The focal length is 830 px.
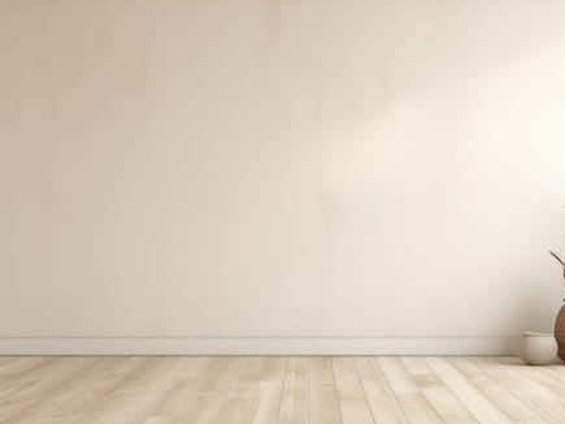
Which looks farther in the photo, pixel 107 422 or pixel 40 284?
pixel 40 284

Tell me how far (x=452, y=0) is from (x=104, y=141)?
2.24 metres

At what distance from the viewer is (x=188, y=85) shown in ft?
16.4

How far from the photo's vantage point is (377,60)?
4.96 m

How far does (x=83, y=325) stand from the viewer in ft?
16.2

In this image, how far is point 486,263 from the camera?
489 cm

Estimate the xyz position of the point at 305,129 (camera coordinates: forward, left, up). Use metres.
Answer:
(4.96, -0.14, 0.49)

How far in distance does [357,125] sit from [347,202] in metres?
0.46

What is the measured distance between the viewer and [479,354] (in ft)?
15.9

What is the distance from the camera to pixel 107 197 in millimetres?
4987

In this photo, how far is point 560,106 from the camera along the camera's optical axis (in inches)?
194

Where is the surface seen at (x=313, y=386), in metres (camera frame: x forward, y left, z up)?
(3.83, -0.14, -0.80)

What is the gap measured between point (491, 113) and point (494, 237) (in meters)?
0.74

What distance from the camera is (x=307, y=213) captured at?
16.2 feet

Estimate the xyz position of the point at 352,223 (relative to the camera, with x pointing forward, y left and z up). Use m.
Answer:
(4.93, -0.42, -0.07)

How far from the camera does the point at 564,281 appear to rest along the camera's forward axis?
488cm

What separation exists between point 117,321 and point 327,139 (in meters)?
1.64

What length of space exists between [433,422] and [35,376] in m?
2.10

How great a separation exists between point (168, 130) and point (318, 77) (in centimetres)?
95

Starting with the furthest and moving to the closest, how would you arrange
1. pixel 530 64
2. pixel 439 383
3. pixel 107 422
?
pixel 530 64 > pixel 439 383 > pixel 107 422

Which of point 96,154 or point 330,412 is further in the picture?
point 96,154

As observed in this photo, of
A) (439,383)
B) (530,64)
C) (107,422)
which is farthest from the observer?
(530,64)

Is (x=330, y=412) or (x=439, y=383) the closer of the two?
(x=330, y=412)
